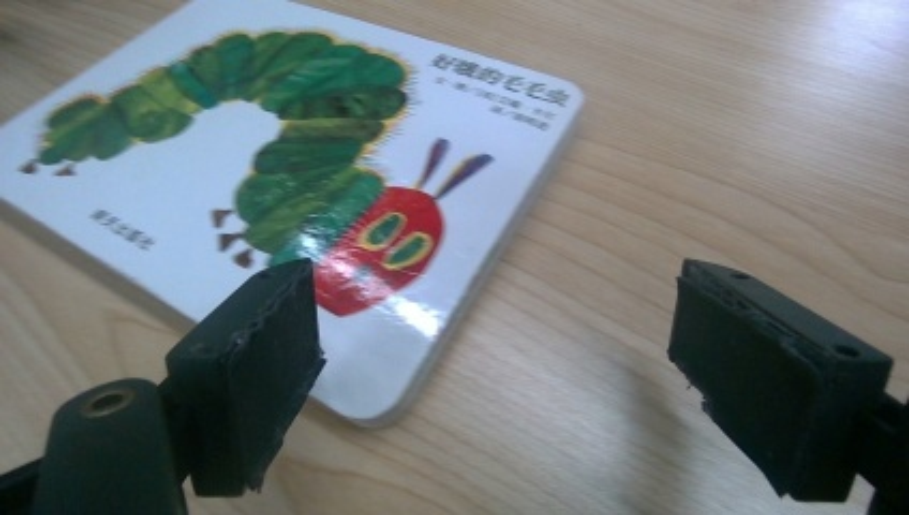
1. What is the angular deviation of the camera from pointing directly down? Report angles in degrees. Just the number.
34
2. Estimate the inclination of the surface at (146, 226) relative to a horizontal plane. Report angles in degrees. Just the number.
2
